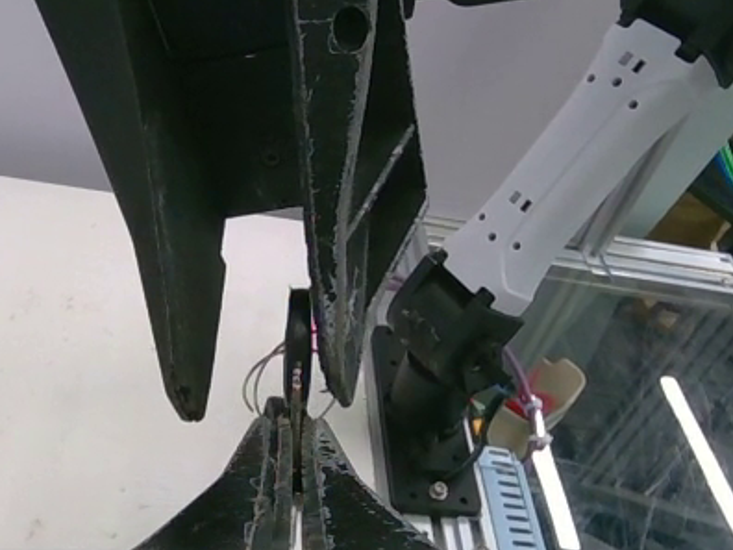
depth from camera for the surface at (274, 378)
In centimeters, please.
59.9 centimeters
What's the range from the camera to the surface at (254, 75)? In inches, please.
7.5 inches
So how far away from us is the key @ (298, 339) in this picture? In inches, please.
6.5 inches
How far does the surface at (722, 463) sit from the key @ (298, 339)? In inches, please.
24.4 inches
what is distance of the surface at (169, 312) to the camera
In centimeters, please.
16.0 centimeters
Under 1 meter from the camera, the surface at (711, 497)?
yes
